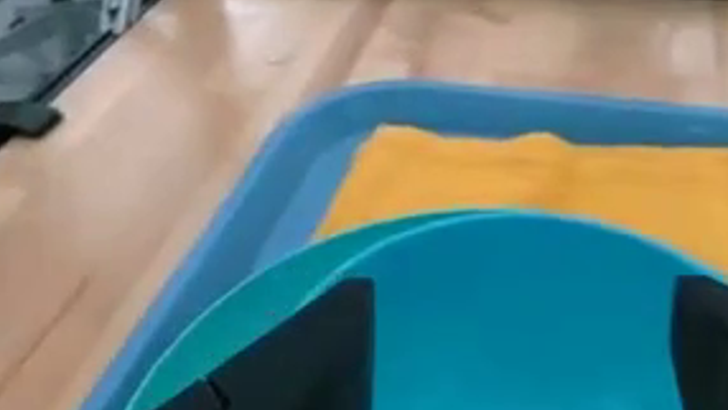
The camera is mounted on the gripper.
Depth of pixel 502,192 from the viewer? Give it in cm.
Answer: 41 centimetres.
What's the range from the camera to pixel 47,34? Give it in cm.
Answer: 227 centimetres.
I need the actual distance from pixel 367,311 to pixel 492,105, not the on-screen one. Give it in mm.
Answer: 372 millimetres.
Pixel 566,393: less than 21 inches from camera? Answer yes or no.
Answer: Yes.
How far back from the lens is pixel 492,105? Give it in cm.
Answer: 45 centimetres.
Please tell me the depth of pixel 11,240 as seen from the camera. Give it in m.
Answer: 0.44 metres.
